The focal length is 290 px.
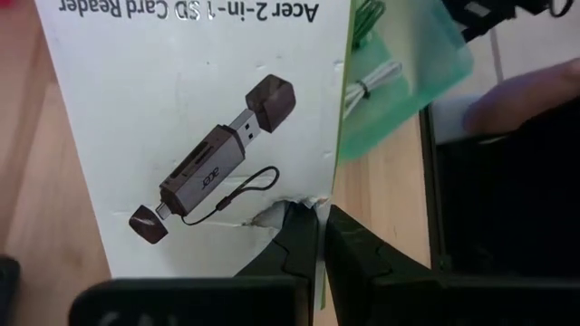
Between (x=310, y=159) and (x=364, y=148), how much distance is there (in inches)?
7.31

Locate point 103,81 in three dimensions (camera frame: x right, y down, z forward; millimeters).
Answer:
(-53, -24, 81)

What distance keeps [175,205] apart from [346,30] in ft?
0.252

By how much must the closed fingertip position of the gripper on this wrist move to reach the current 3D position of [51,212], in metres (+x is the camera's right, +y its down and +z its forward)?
(-0.149, 0.008, 0.057)

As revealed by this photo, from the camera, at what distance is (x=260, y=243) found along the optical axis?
4.09 inches

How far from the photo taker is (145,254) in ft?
0.351

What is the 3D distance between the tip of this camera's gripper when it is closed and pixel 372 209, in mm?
163

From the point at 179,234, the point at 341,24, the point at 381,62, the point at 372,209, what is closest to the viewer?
the point at 341,24

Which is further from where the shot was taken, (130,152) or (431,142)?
(431,142)

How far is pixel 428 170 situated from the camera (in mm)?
299

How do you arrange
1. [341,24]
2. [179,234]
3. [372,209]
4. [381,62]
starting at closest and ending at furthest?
[341,24] < [179,234] < [372,209] < [381,62]

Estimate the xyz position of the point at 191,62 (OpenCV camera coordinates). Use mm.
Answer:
(-29, -30, 85)

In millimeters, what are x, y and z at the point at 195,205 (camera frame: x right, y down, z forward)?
(-33, 13, 100)

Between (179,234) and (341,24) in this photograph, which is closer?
(341,24)

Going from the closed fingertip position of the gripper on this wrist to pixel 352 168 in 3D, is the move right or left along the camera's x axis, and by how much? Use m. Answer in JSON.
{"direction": "right", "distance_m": 0.043}

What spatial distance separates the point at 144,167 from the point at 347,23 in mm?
75

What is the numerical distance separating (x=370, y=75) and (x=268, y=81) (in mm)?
207

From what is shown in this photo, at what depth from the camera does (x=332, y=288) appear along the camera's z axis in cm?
8.8

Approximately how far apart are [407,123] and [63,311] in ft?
1.006

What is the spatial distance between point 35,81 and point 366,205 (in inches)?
9.89

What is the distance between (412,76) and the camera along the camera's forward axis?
307mm

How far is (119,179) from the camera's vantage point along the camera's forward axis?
95mm

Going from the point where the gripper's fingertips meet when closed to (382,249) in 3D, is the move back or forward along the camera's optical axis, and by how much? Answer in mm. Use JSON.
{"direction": "back", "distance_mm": 40}

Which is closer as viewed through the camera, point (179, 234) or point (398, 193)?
point (179, 234)

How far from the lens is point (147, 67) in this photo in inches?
3.27

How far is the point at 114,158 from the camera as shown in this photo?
0.092 m

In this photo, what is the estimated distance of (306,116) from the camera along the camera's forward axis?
9.0cm
